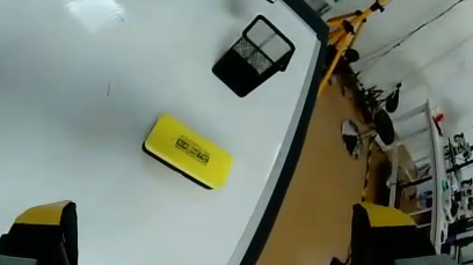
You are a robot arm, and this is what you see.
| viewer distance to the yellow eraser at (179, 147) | 28 cm |
